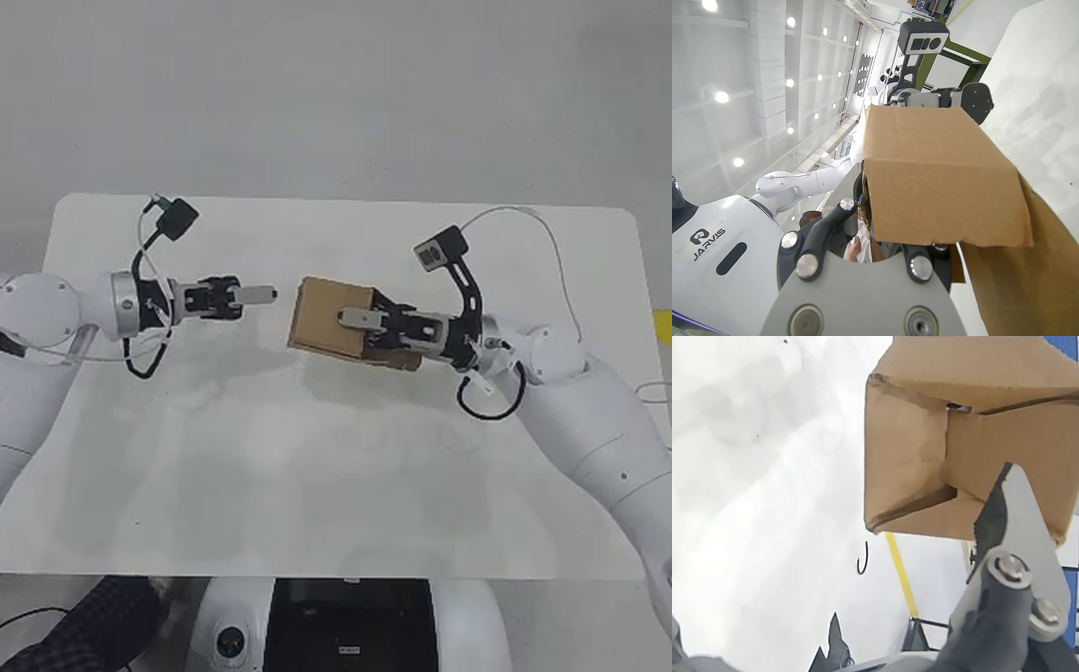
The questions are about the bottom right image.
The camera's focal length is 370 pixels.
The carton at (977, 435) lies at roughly 167 millimeters from the camera.
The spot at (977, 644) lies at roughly 75 millimeters from the camera.
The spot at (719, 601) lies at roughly 300 millimeters from the camera.
